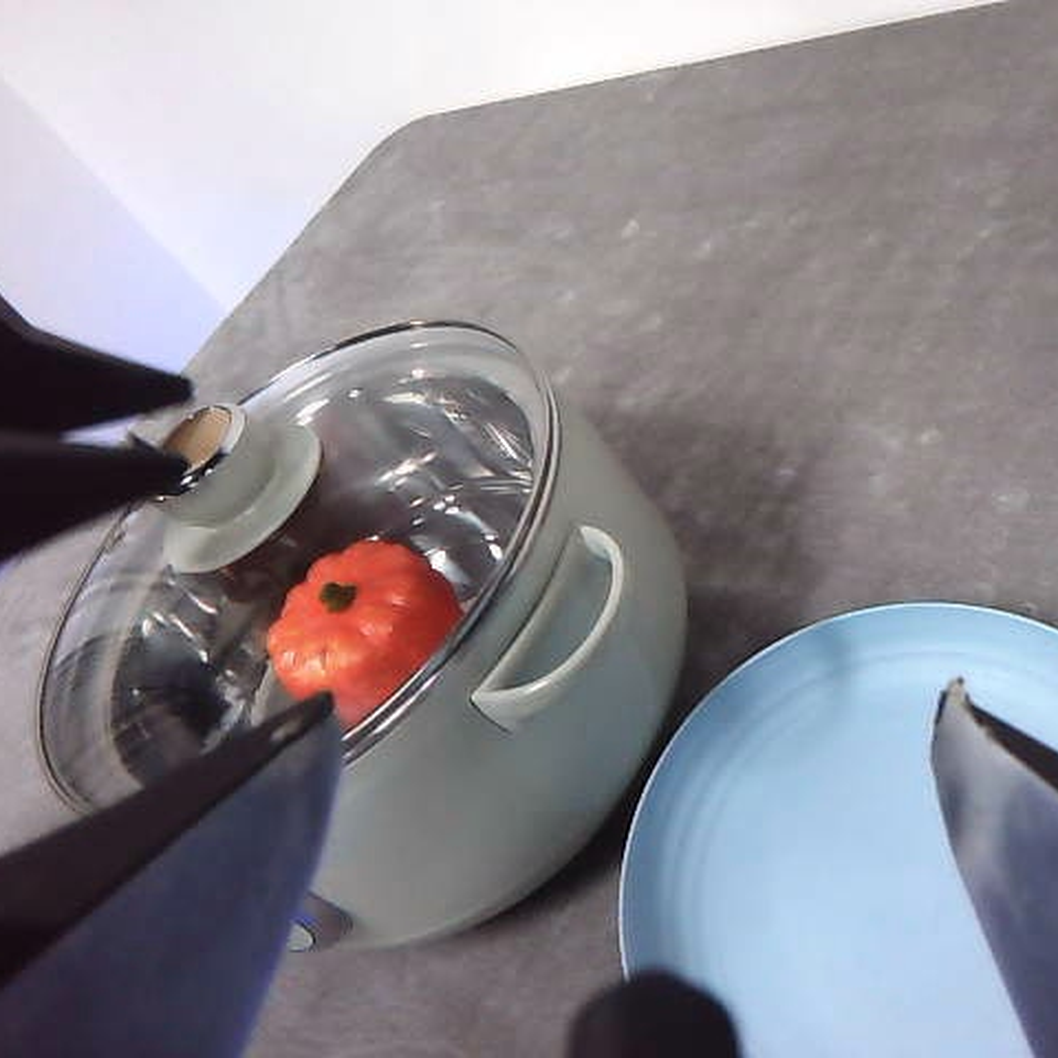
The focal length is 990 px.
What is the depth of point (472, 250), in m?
0.79
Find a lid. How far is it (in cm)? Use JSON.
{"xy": [408, 435], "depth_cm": 47.3}
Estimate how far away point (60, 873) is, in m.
0.07
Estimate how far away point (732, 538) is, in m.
0.47
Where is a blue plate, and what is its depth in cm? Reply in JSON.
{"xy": [790, 880], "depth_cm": 36.2}
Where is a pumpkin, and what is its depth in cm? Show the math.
Position in the image: (369, 611)
Opposite edges: (290, 691), (422, 559)
Span in the image = √((422 − 290)² + (691 − 559)²) = 187 px
Real span ≈ 7.4 cm
Depth = focal length × real span / span in the image = 990 × 7.4 / 187 = 39.2 cm
